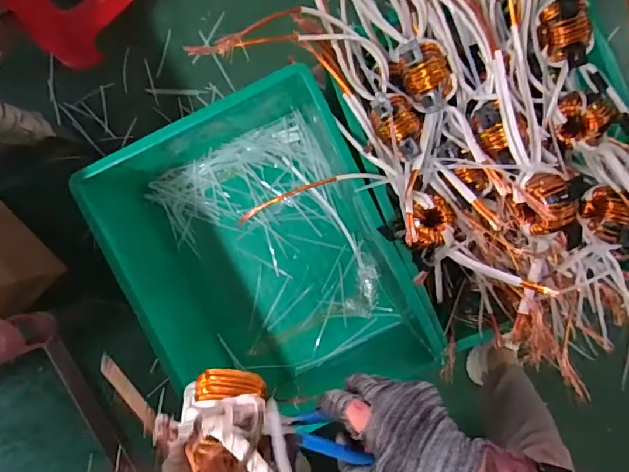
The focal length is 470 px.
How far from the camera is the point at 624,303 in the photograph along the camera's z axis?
2.291ft

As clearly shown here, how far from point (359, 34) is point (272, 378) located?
670 millimetres

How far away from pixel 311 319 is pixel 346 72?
49.4 cm

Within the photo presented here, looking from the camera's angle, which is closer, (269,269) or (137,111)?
(269,269)

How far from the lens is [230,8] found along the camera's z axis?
3.436ft

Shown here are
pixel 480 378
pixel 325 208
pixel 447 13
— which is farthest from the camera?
pixel 480 378

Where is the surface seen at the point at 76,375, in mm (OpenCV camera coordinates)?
(-511, 300, 1004)

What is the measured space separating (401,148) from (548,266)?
0.28 m

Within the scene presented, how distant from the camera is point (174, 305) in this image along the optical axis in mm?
896

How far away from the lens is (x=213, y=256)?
950 millimetres

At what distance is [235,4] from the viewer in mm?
1041

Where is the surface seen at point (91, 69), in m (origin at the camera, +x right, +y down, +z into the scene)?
(-0.511, -0.382, 1.068)

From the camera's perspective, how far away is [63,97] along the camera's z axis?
1.07 m

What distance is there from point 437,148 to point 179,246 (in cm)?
54.1

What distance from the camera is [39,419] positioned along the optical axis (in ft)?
3.76

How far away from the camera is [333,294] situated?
95.5 cm

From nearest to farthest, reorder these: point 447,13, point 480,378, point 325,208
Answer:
point 447,13, point 325,208, point 480,378

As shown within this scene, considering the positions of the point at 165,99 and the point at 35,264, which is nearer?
the point at 35,264

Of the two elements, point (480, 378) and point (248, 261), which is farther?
point (480, 378)

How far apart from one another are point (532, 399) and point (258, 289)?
22.37 inches

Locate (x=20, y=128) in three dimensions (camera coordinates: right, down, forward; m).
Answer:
(-0.553, -0.203, 0.877)

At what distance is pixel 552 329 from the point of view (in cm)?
68.6

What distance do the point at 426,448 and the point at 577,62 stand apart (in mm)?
626
